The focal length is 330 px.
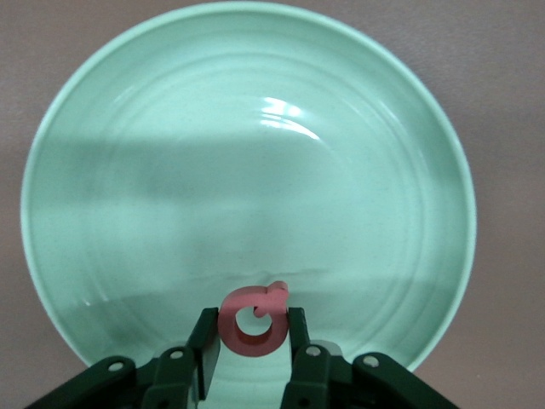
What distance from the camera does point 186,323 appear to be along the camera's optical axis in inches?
6.80

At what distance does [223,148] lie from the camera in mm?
152

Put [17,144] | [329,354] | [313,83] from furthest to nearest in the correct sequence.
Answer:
1. [17,144]
2. [313,83]
3. [329,354]

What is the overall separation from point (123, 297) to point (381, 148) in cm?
14.7

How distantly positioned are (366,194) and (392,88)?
1.89 inches

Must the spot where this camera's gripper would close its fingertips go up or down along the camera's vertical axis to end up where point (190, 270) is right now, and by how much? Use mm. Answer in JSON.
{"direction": "up", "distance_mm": 27}

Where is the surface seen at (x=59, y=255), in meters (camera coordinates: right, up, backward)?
(-0.102, -0.023, -0.155)

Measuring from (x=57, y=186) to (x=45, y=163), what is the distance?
12mm

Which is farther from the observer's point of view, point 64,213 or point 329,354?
point 64,213

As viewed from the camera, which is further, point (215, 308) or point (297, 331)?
point (215, 308)

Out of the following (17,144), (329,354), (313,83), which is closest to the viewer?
(329,354)

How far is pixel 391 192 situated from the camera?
0.498ft

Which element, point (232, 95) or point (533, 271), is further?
point (533, 271)

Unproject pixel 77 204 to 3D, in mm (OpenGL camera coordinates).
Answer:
(-93, 1, -154)

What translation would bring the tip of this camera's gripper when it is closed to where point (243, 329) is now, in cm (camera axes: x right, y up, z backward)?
(-0.5, -0.4, -0.6)

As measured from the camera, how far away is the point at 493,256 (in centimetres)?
16.6

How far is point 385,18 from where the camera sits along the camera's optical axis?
14.2 cm

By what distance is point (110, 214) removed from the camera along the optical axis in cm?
16.0

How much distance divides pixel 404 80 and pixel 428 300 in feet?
0.32

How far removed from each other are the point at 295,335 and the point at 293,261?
4.0 cm

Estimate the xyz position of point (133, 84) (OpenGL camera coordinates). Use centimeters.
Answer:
(-6.0, 5.1, -13.9)

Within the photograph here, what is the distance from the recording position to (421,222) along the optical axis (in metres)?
0.15

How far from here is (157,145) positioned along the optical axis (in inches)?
5.98

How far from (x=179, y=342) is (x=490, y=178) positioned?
0.520ft

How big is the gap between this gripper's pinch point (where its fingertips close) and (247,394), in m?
0.04

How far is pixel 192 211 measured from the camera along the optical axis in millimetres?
159

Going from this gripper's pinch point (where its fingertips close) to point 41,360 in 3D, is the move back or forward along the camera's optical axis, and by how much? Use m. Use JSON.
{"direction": "forward", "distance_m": 0.028}
